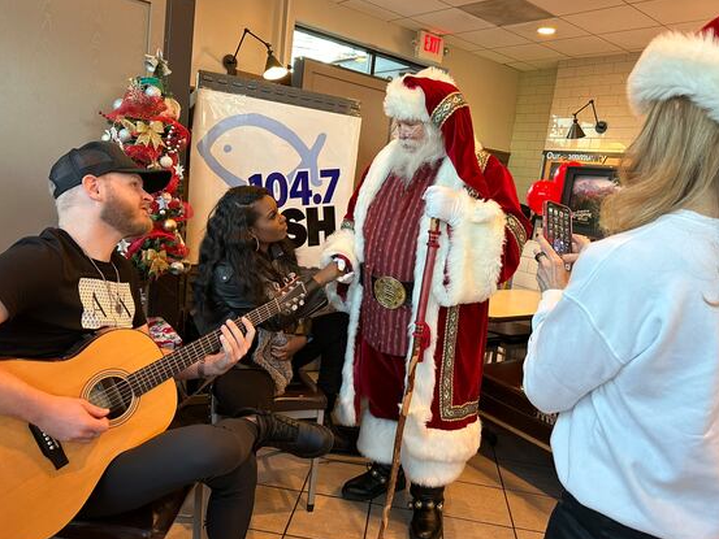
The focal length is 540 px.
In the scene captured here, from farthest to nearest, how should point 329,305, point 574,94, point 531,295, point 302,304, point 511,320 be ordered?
point 574,94
point 531,295
point 511,320
point 329,305
point 302,304

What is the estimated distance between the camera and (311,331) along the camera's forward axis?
2.79m

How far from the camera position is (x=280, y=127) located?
3.12 meters

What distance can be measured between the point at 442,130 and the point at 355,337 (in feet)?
2.95

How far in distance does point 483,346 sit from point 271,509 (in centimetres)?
113

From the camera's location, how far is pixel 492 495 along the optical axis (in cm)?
265

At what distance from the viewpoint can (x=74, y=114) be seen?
2.31m

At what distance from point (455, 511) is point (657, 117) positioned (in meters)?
2.11

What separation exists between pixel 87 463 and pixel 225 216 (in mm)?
1216

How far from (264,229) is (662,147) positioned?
173 cm

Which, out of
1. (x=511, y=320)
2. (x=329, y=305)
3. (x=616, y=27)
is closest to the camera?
(x=329, y=305)

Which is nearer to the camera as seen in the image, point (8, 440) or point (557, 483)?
point (8, 440)

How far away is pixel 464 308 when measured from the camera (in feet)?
6.84

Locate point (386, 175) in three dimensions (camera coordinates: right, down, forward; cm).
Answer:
(11, -39, 224)

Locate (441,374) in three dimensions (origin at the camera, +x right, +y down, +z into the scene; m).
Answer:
(0.31, 0.40, 2.08)

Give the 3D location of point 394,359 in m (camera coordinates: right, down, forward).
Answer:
(0.14, 0.36, 2.16)

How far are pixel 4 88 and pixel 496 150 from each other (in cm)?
635

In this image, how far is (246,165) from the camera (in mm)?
3035

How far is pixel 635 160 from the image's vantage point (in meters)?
0.88

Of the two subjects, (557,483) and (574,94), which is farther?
(574,94)

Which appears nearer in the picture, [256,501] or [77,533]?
[77,533]

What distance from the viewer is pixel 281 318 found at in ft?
6.87

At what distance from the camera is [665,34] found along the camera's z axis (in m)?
0.88
